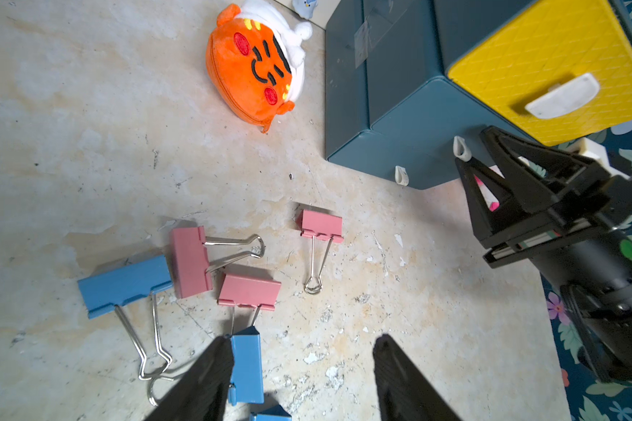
<question>Across, is the blue clip at (126, 285) bigger than 0.43 in? Answer in JSON.</question>
<answer>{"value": true}</answer>
<question>In this picture, how far from the camera is the blue clip at (126, 285) in inches? Answer in JSON.</question>
<answer>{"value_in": 6.7}</answer>
